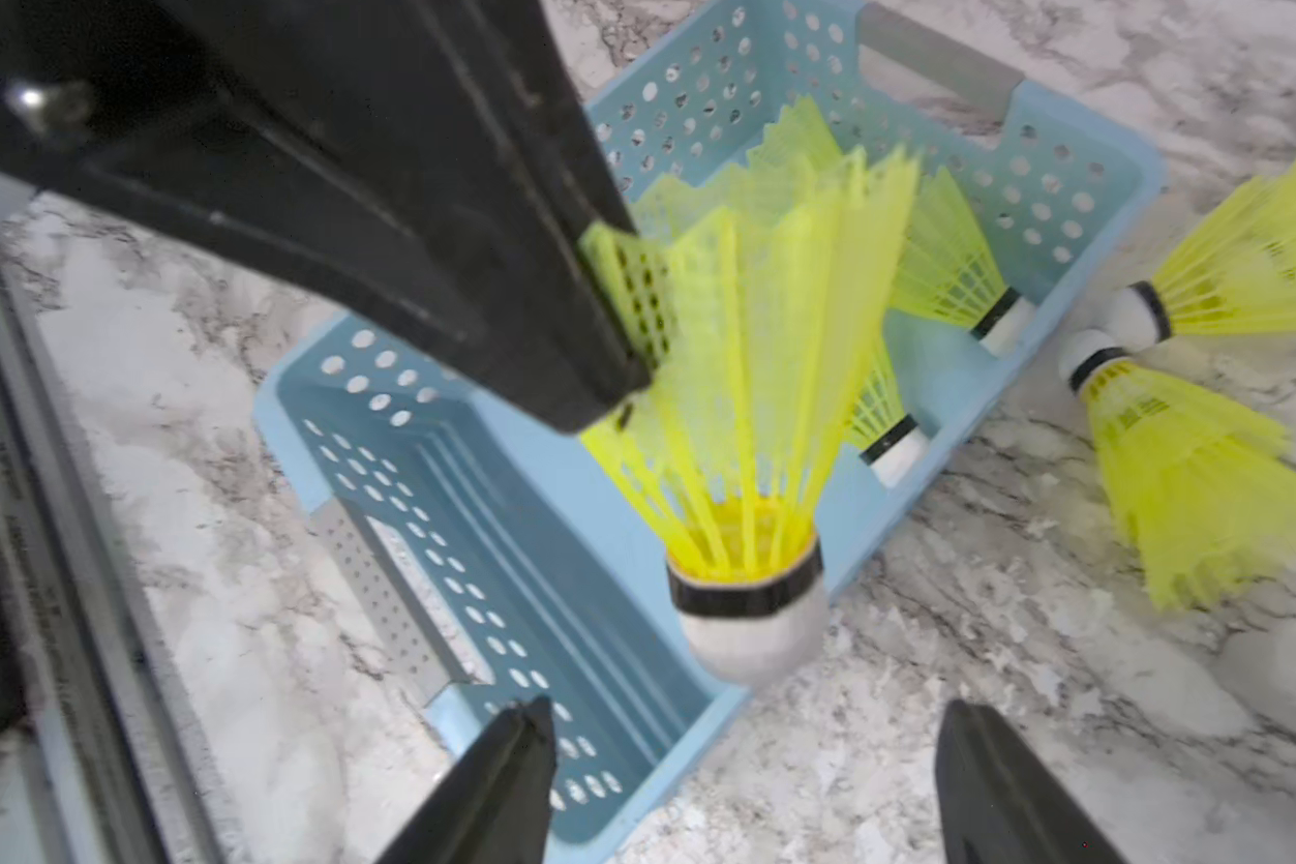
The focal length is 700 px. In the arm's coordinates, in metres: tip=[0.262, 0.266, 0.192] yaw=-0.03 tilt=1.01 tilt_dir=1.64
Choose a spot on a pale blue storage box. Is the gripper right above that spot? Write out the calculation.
Pale blue storage box: pixel (387, 436)
Where the gripper would land: (804, 783)
Offset right in the picture ≈ -0.184 m
Offset up in the picture ≈ 0.127 m
Picture right, in the arm's axes = (cos(yaw), sin(yaw)) = (cos(-0.03), sin(-0.03)) = (1.000, -0.030)
Picture up, in the arm's axes = (-sin(yaw), cos(yaw)) = (0.030, 1.000)
Move = offset right × picture right + offset up × picture up = -0.184 × (1.000, -0.030) + 0.127 × (0.030, 1.000) = (-0.180, 0.133) m
Target = tip + move = (0.262, 0.266) + (-0.180, 0.133) = (0.082, 0.399) m
Length of the move = √((-0.180)² + 0.133²) = 0.224 m
Lined up (within 0.02 m)? 0.224 ≥ 0.02, so no
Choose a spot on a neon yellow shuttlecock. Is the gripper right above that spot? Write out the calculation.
Neon yellow shuttlecock: pixel (953, 286)
Where the gripper would land: (804, 783)
Offset right in the picture ≈ 0.071 m
Offset up in the picture ≈ 0.165 m
Picture right, in the arm's axes = (cos(yaw), sin(yaw)) = (cos(-0.03), sin(-0.03)) = (1.000, -0.030)
Picture up, in the arm's axes = (-sin(yaw), cos(yaw)) = (0.030, 1.000)
Move = offset right × picture right + offset up × picture up = 0.071 × (1.000, -0.030) + 0.165 × (0.030, 1.000) = (0.076, 0.163) m
Target = tip + move = (0.262, 0.266) + (0.076, 0.163) = (0.338, 0.429) m
Length of the move = √(0.076² + 0.163²) = 0.180 m
Lined up (within 0.02 m)? 0.180 ≥ 0.02, so no
